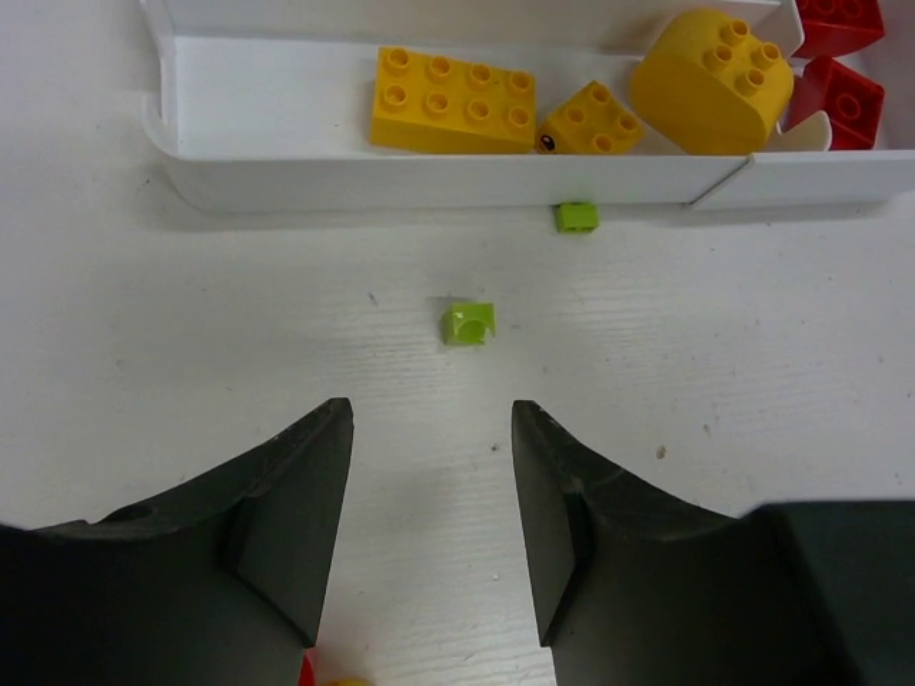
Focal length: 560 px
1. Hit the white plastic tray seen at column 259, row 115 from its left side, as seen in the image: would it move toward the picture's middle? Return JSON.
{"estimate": "yes"}
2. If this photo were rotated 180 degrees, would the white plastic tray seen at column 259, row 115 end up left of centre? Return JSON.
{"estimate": "no"}
